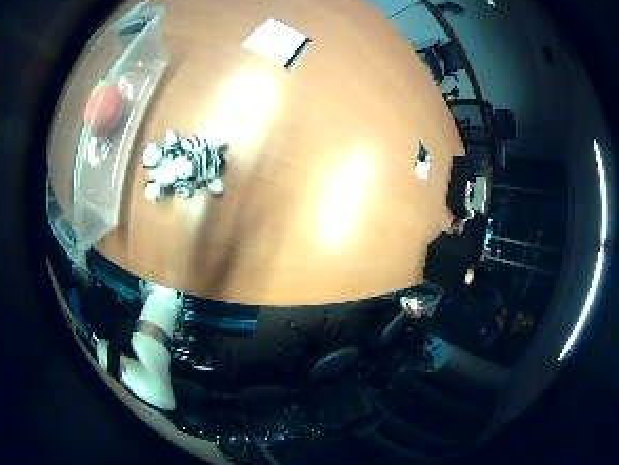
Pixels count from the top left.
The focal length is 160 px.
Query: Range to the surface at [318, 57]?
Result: 10.8 inches
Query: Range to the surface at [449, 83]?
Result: 41.7 inches
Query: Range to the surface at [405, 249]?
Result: 27.9 inches
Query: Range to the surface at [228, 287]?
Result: 15.2 inches
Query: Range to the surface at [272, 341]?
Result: 61.7 inches
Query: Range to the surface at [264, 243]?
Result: 15.5 inches
